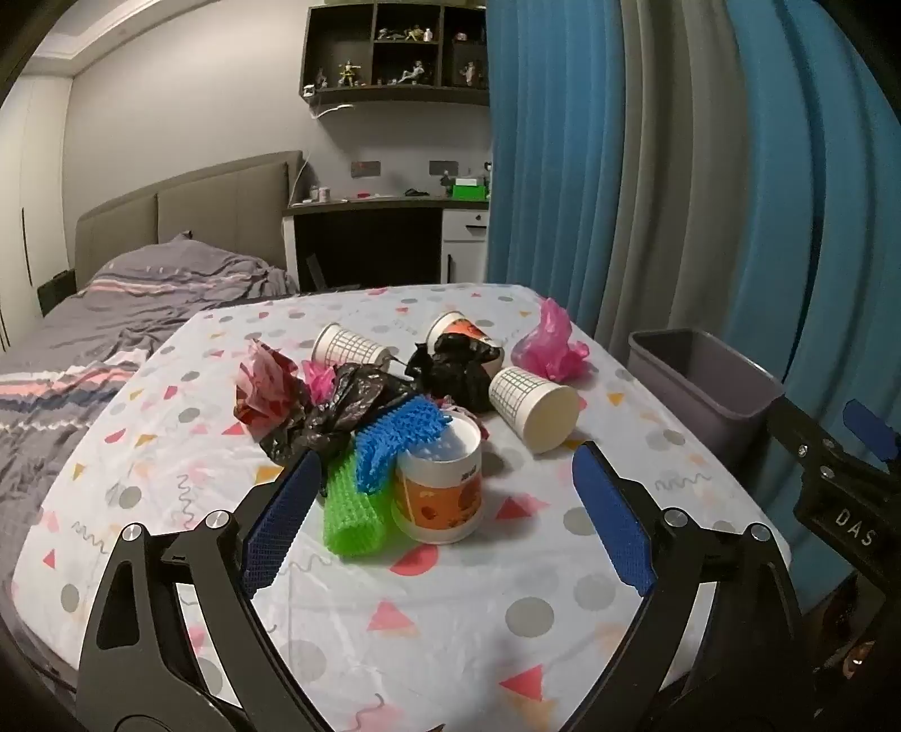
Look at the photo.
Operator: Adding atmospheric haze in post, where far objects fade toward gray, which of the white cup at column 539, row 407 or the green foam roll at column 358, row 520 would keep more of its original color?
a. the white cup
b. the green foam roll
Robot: b. the green foam roll
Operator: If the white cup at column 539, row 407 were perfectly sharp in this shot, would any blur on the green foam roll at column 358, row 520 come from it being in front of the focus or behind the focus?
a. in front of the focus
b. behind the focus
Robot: a. in front of the focus
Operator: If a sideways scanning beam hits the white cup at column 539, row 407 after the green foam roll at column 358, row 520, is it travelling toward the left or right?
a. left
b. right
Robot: b. right
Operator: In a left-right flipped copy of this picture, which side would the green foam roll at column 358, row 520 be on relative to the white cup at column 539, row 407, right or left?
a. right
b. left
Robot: a. right
